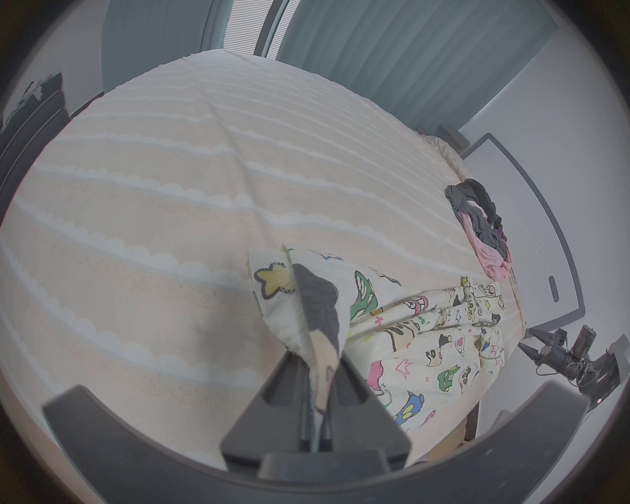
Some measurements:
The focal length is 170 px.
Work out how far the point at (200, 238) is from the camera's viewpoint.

The camera is 13.6 cm from the point at (200, 238).

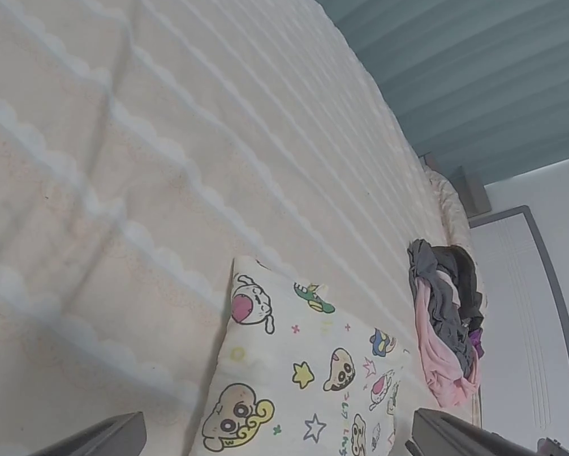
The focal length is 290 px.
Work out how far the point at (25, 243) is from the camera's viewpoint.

The camera is 13.1 cm from the point at (25, 243).

